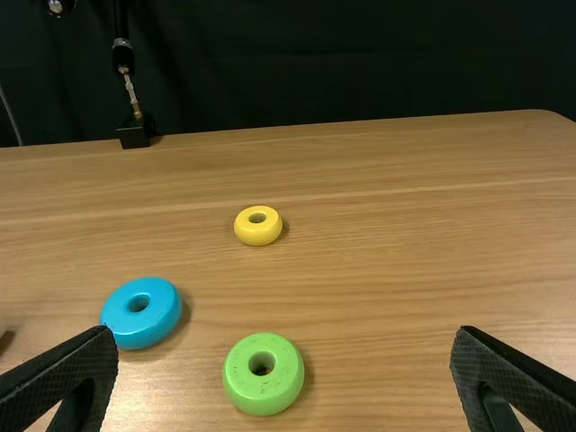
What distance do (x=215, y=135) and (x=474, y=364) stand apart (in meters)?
0.56

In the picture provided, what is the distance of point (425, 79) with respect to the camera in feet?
2.10

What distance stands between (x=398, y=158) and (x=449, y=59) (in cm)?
28.2

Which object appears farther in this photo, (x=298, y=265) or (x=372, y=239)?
(x=372, y=239)

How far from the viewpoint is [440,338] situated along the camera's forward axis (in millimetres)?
254

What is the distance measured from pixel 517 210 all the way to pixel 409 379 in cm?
24.9

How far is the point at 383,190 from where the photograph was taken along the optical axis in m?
0.42

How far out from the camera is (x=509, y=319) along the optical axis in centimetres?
26.4

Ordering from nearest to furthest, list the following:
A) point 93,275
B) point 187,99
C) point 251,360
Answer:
point 251,360, point 93,275, point 187,99

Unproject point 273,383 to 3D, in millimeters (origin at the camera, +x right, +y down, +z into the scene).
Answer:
(-6, 102, 214)

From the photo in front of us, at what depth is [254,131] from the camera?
0.59 m

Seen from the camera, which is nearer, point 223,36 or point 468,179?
point 468,179

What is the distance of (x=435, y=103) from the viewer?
664 millimetres

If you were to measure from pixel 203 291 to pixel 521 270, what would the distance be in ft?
0.92

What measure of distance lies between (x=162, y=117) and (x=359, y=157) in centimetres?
42.5

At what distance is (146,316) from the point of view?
0.863 feet

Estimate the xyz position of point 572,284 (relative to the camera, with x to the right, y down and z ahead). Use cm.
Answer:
(24.0, 5.6, 28.6)

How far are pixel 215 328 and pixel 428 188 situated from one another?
29.5 cm

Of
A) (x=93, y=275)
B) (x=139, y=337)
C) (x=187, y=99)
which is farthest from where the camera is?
(x=187, y=99)

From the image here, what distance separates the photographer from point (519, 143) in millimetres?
496

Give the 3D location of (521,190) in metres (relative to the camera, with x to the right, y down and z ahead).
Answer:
(0.277, -0.032, 0.400)

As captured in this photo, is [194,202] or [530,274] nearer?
[530,274]

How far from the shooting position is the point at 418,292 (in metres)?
0.29
